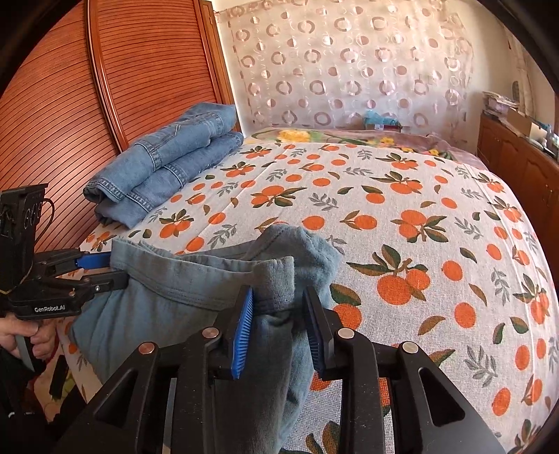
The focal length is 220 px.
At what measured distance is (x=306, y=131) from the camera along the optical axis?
1325 millimetres

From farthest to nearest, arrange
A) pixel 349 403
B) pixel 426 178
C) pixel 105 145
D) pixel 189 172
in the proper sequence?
pixel 105 145 → pixel 189 172 → pixel 426 178 → pixel 349 403

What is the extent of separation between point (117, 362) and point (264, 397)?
13.0 cm

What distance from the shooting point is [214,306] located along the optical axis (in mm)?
151

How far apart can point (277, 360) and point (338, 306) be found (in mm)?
64

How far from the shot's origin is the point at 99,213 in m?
0.306

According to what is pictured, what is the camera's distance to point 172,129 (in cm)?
32.0

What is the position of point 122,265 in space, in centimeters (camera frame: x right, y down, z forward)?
(-15.9, 2.4, 19.3)

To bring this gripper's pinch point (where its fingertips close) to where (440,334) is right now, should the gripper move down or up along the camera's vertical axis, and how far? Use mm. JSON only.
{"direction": "down", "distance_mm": 26}

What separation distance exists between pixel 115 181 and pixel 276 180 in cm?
24.1

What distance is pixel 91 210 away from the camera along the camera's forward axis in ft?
2.101

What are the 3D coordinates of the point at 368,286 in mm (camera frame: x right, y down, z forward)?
(69, 34, 157)

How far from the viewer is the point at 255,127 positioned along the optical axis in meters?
2.244

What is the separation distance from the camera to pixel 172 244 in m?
0.247

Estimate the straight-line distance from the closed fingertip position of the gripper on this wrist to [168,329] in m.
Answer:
0.090

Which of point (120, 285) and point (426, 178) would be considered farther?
point (426, 178)

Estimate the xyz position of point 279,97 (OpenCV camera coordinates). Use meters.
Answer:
(0.030, -1.437, 1.914)

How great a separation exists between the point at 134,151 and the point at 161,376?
34.9cm

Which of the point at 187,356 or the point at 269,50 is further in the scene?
the point at 269,50

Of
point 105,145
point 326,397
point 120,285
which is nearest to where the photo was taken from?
point 326,397

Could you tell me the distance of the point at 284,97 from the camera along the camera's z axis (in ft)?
6.233

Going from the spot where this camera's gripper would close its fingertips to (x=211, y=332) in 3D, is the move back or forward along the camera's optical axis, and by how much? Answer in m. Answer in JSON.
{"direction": "back", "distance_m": 0.050}

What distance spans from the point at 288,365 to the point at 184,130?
0.368m

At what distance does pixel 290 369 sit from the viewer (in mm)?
104

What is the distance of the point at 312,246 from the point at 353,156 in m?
0.240

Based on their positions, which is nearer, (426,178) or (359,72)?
(426,178)

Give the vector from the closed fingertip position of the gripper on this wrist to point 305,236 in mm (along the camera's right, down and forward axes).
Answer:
(20, -40, 33)
